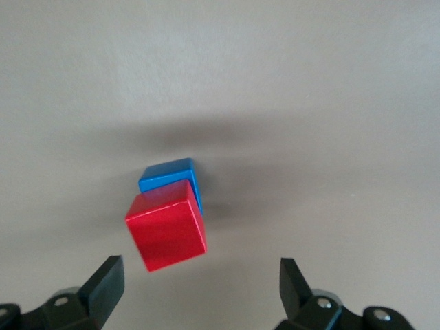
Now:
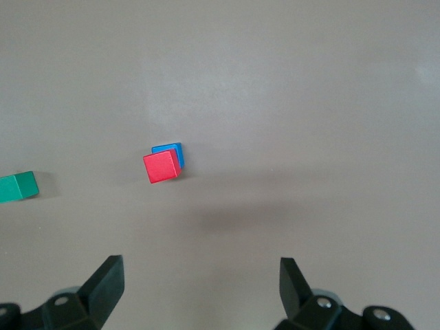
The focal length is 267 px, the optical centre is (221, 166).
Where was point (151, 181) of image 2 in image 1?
[149, 270]
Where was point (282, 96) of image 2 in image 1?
[380, 63]
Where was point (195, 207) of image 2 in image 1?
[222, 269]
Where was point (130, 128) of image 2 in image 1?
[87, 135]
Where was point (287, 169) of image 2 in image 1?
[378, 193]
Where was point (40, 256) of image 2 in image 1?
out of view
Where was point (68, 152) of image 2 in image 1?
out of view
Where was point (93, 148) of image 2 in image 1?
[11, 181]
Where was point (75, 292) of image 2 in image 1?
on the gripper
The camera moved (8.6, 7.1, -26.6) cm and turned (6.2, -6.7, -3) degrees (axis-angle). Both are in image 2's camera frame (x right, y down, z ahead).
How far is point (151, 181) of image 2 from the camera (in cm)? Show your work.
In image 1: (149, 270)
Lens distortion: small
Corrected for the turn = (149, 270) rotated by (-6.2, 6.7, 3) degrees = (173, 298)
Disparity in y = 298 - 181 = 117 px
Pixels from centre = 298 - 166 = 132 px
Depth = (focal length * move down - pixels from centre * move ahead) / disparity = (267 * 7.1 - 132 * (-26.6)) / 117 = (1895.7 - (-3511.2)) / 117 = 5406.9 / 117 = 46.2 cm
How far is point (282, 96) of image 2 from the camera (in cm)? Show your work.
In image 1: (380, 63)
Lens distortion: small
Corrected for the turn = (380, 63) rotated by (-6.2, 6.7, 3) degrees = (424, 98)
Disparity in x = 424 - 282 = 142 px
Pixels from centre = 424 - 221 = 203 px
Depth = (focal length * move right - pixels from centre * move ahead) / disparity = (267 * 8.6 - 203 * (-26.6)) / 142 = (2296.2 - (-5399.8)) / 142 = 7696 / 142 = 54.2 cm
